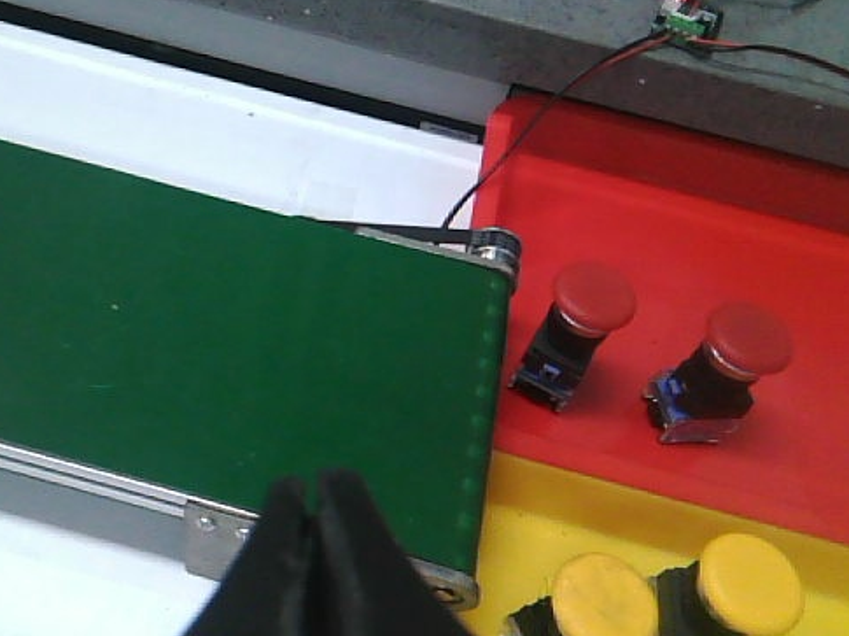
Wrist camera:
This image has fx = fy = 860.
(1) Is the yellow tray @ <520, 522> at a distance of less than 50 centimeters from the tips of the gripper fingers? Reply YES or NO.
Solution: YES
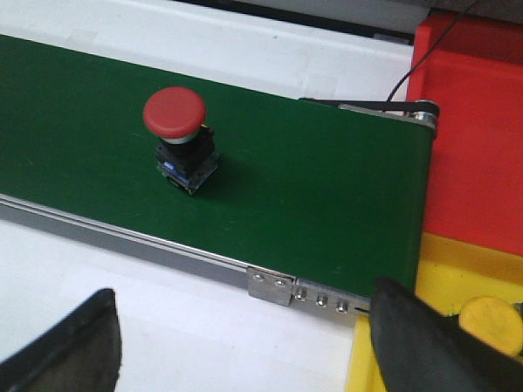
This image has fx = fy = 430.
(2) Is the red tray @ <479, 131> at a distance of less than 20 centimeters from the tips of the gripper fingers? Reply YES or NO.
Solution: NO
